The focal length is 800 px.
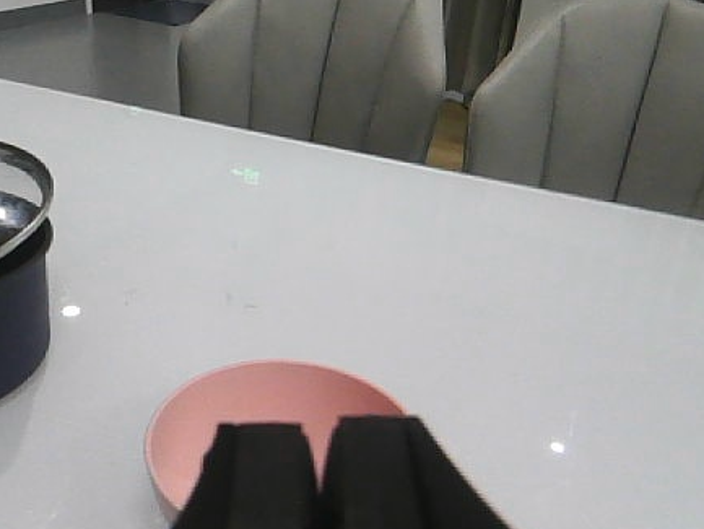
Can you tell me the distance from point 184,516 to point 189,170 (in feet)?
2.598

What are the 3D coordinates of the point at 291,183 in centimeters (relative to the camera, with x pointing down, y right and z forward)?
(-8.7, -6.4, 85.0)

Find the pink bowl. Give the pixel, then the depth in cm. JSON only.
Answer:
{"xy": [275, 410], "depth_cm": 43.9}

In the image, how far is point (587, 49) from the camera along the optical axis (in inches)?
50.40

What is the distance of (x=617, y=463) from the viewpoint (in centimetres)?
49.7

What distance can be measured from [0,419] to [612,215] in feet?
2.092

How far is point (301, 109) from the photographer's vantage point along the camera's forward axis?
1.471 meters

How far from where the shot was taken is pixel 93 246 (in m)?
0.667

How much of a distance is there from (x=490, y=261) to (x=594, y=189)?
0.662 meters

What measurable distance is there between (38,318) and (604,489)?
352 millimetres

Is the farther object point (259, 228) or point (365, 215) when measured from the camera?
point (365, 215)

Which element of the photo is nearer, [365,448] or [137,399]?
[365,448]

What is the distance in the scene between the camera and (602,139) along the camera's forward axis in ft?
4.270

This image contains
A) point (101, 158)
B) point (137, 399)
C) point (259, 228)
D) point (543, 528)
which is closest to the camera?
point (543, 528)

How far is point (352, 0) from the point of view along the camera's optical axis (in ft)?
4.654

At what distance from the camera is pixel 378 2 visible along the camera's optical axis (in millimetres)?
1391

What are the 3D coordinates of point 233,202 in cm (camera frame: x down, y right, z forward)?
(-6.1, -11.7, 78.5)

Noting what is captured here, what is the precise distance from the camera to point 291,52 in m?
1.446
